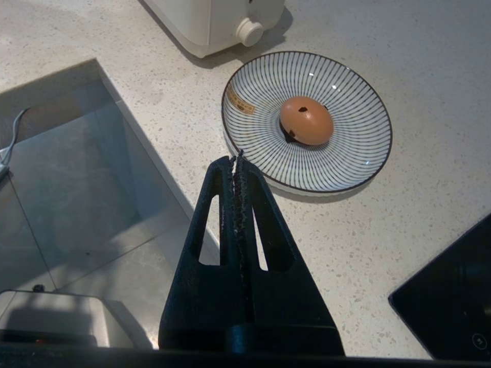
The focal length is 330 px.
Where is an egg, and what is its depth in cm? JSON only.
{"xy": [306, 121], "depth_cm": 32.4}
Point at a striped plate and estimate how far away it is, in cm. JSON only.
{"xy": [352, 163], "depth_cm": 34.7}
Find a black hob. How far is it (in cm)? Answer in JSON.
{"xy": [470, 301], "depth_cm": 29.1}
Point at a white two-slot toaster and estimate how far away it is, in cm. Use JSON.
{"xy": [219, 20], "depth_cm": 34.3}
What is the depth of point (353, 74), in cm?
37.4
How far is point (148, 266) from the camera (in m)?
1.11
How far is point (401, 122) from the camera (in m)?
0.39
